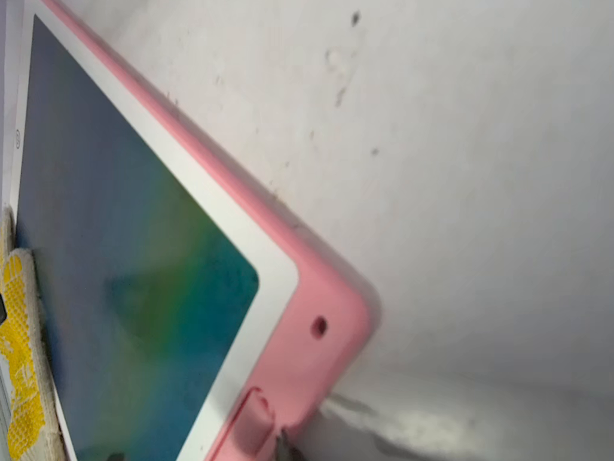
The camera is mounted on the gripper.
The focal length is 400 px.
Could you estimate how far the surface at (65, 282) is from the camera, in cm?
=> About 19.9 cm.
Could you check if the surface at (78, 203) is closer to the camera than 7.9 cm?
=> No.
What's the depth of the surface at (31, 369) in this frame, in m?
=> About 0.227 m.
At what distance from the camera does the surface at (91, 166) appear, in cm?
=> About 16.2 cm.
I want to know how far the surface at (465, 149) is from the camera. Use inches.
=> About 2.8 in.
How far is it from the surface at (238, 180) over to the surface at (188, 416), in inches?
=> About 2.9 in.
